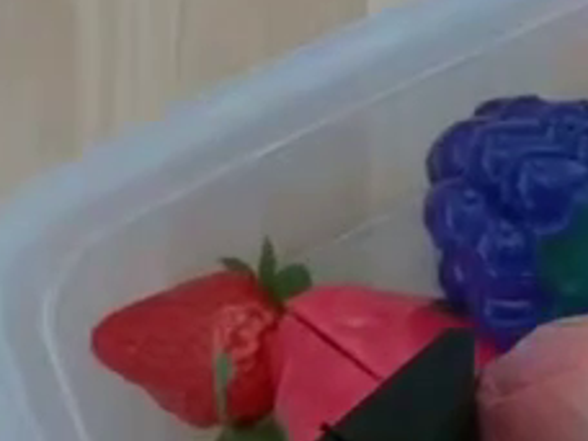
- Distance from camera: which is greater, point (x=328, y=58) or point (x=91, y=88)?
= point (x=91, y=88)
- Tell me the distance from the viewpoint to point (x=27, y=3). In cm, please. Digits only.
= 23.1
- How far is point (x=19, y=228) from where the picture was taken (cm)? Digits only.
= 16.0
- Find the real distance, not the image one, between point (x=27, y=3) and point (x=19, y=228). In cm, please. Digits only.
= 9.2
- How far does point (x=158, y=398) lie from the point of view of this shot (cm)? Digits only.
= 17.5
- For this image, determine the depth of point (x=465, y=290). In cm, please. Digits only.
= 14.8
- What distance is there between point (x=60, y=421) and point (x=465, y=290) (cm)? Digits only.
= 7.3
